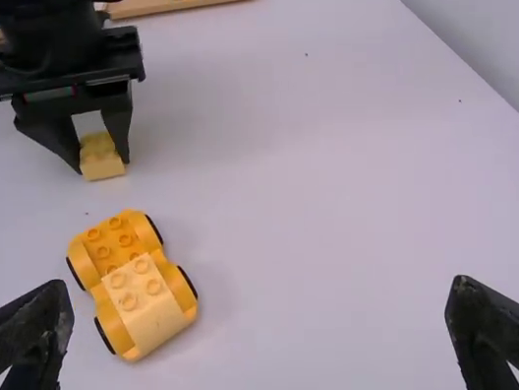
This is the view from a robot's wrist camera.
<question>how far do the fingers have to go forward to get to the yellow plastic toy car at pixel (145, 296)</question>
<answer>10.0 cm</answer>
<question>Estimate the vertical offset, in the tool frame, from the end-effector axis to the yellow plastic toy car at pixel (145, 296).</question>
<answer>10.2 cm down</answer>
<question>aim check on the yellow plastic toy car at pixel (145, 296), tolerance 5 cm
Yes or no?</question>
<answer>no</answer>
